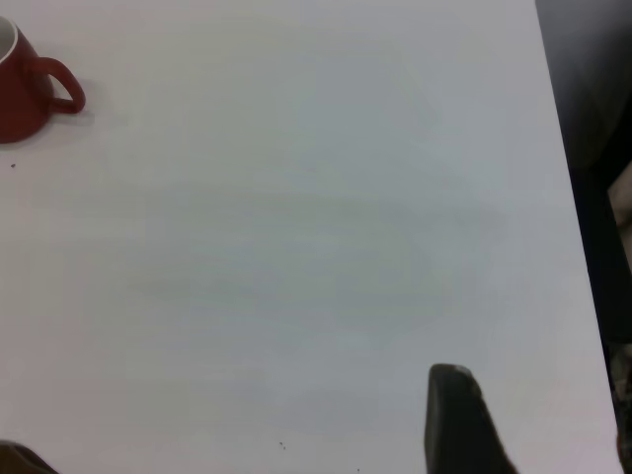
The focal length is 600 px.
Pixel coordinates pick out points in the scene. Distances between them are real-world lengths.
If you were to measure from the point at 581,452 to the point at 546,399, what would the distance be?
0.141ft

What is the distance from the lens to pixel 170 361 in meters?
0.47

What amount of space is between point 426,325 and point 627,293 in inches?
17.19

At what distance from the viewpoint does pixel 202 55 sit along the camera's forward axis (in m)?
0.62

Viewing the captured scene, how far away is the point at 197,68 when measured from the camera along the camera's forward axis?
0.61 m

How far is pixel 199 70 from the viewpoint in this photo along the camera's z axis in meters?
0.61

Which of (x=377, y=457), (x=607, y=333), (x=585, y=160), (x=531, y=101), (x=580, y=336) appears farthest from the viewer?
(x=585, y=160)

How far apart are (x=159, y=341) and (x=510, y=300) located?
288 millimetres

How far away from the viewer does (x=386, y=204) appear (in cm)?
54.3

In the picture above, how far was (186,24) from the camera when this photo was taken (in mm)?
643

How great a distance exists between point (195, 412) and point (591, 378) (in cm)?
30.6

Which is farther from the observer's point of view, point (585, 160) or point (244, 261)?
point (585, 160)

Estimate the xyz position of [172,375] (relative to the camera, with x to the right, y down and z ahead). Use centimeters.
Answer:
(-10.6, 10.3, 46.4)

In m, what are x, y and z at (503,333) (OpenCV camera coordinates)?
(0.155, 0.074, 0.488)

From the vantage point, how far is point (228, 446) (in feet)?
1.45

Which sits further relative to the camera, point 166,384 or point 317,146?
point 317,146

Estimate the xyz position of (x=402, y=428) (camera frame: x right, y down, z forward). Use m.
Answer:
(0.068, 0.139, 0.450)

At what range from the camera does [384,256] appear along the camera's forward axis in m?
0.52

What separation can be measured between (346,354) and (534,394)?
14.7 cm

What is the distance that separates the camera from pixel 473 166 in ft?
1.86

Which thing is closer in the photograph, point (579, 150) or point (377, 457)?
point (377, 457)

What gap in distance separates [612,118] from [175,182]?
82.9cm

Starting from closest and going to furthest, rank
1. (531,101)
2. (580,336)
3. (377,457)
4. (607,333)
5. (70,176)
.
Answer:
(377,457) < (580,336) < (70,176) < (531,101) < (607,333)
